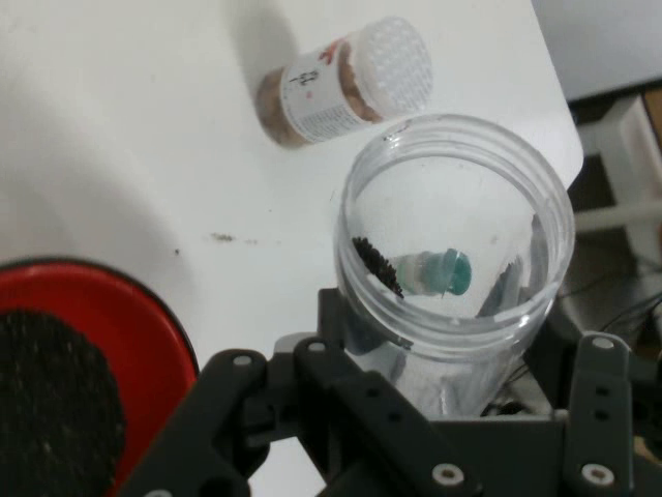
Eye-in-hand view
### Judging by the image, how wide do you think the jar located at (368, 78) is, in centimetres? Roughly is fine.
Probably around 6 cm.

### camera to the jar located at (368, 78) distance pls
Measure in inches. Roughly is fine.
The jar located at (368, 78) sits about 16 in away.

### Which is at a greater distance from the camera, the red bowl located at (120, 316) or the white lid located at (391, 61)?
Farther: the white lid

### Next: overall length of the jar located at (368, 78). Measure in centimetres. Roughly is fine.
Approximately 13 cm.

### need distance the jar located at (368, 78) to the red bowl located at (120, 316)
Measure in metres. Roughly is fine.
They're about 0.21 m apart.

